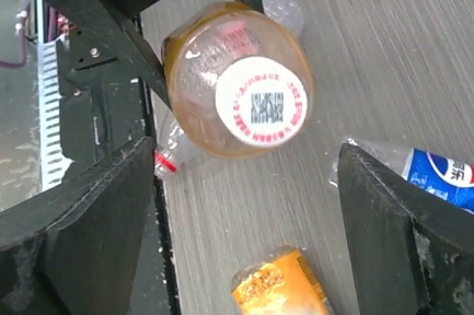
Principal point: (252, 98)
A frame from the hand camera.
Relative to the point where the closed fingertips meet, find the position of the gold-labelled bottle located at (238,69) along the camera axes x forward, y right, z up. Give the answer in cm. (0.9, -0.2, 2.6)
